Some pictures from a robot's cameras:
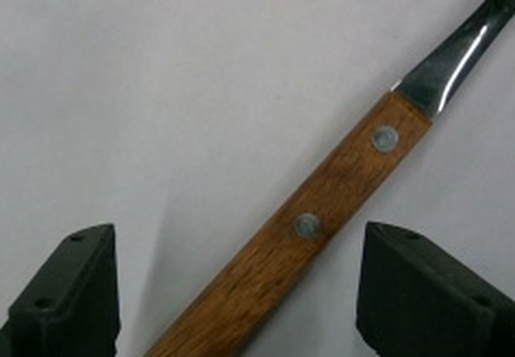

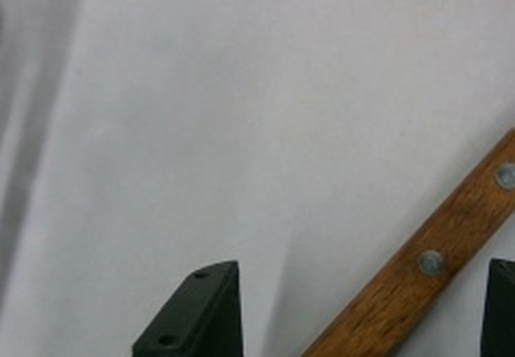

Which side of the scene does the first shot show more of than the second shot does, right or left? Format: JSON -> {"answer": "right"}
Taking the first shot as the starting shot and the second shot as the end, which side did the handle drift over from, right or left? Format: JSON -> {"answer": "left"}
